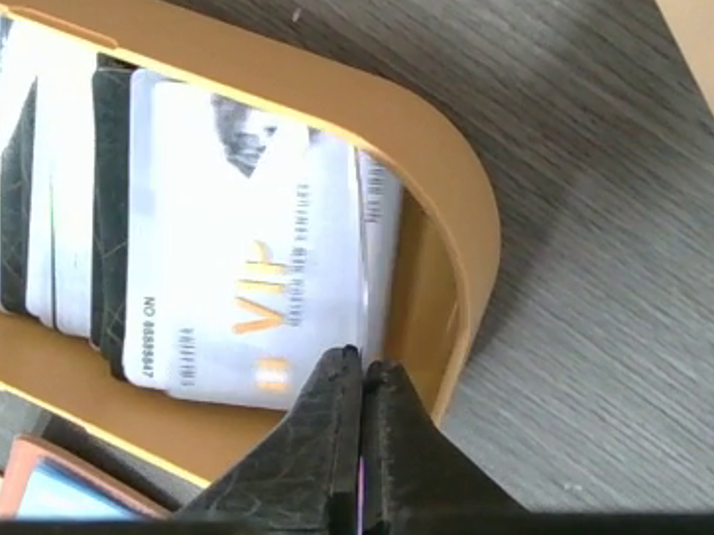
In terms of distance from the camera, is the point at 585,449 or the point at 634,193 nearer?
the point at 634,193

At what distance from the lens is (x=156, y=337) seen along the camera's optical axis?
0.708ft

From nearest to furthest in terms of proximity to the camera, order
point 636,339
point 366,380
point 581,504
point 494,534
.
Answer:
point 494,534, point 366,380, point 636,339, point 581,504

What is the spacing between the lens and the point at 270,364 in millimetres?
211

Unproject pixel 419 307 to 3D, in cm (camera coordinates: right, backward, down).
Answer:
(1.5, -20.7, 1.0)

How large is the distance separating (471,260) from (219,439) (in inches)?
3.48

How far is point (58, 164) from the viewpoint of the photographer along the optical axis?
20.9 centimetres

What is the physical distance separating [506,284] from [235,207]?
6.7 cm

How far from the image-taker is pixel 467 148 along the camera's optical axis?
182 millimetres

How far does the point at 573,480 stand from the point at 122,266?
0.419ft

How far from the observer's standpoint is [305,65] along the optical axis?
0.583 feet

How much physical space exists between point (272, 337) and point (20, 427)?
0.440ft

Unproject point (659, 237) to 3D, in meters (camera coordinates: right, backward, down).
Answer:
(0.067, -0.186, -0.007)

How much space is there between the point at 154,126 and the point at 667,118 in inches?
4.33

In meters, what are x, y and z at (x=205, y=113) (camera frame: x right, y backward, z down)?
(-0.032, -0.183, -0.033)

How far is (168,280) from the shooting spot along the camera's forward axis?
208 millimetres

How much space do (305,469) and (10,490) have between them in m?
0.242

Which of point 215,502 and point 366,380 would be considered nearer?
point 215,502

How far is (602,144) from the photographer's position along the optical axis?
0.598ft

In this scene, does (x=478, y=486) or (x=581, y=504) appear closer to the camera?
(x=478, y=486)

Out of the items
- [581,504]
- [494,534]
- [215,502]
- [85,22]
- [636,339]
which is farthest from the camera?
[581,504]

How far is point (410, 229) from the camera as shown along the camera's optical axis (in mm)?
201

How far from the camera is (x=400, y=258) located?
0.665 ft
